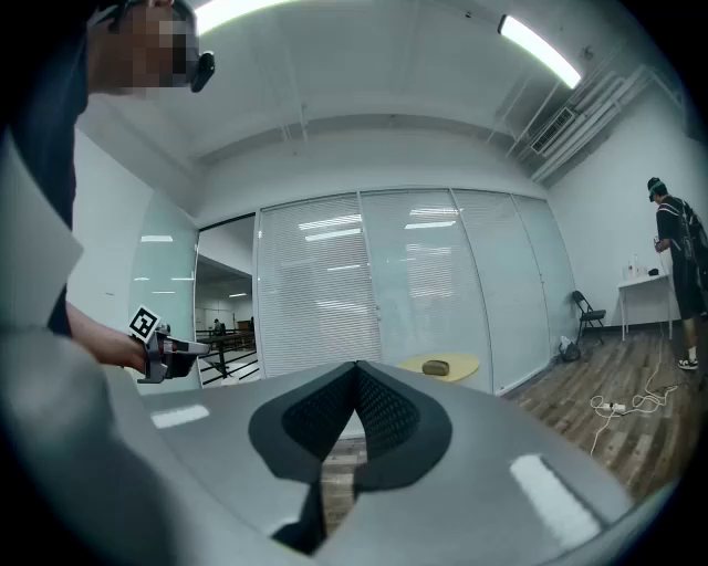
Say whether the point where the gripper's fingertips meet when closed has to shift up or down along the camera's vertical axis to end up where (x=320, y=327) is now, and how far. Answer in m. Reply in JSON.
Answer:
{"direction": "down", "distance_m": 0.387}

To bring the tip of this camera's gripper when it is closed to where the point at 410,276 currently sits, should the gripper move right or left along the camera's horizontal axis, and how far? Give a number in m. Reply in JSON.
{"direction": "right", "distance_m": 0.579}

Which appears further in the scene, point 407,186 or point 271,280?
point 407,186

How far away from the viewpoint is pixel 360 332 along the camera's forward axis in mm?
1510

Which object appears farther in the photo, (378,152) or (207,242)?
(378,152)

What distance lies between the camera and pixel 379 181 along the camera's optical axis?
1.838m

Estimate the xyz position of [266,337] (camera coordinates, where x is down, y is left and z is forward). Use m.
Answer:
(0.544, 0.840, 1.429)

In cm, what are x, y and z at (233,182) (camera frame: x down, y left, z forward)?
(-128.9, 159.7, 173.9)

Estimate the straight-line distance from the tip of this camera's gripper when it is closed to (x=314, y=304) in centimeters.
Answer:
149.1

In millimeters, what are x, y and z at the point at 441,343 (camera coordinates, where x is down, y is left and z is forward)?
(639, -883, 1527)

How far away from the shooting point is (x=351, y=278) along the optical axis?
161.2cm

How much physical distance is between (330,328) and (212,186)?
248.4 cm

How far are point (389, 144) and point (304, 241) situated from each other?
1915 mm

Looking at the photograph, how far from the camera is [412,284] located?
1638mm

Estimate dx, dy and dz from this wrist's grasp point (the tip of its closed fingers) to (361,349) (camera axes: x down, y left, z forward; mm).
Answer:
(590, -65, 1369)

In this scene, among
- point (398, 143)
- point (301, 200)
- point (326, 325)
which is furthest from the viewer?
point (398, 143)

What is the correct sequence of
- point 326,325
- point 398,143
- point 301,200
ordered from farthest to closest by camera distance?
point 398,143 → point 301,200 → point 326,325

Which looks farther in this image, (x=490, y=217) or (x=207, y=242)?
(x=490, y=217)

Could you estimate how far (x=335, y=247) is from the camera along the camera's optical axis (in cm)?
167.0

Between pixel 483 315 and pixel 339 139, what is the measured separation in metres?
2.969

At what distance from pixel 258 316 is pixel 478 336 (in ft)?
7.610

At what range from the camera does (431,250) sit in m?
1.731

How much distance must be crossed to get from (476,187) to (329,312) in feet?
8.742

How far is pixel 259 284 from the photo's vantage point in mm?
1542

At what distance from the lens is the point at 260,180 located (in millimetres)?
1756

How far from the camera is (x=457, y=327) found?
1566mm

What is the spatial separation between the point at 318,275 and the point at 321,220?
24.18 inches
